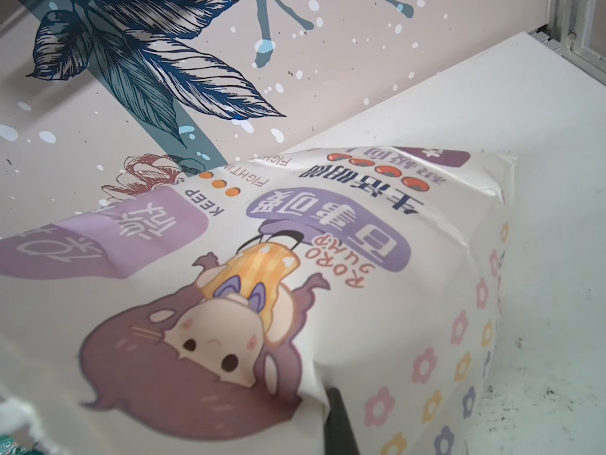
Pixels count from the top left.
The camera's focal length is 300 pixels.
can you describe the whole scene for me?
a white package printed with a purple-haired cartoon girl, chinese text and little flowers is lying on a white surface, and the girl appears upside down. behind it is a pale pink backdrop with dark blue leaves, a reddish flower and teal shapes. the white surface has some dark specks on it near the right side.
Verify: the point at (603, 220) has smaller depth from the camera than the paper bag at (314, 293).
no
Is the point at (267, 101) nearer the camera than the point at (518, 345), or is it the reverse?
the point at (518, 345)
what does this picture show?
it shows a white package with a cartoon girl and colorful flowers printed on it, resting on a white surface in front of a leafy patterned backdrop.
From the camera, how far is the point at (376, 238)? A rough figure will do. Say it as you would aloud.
thirteen centimetres
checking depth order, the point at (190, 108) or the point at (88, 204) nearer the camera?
the point at (190, 108)
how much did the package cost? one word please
unknown
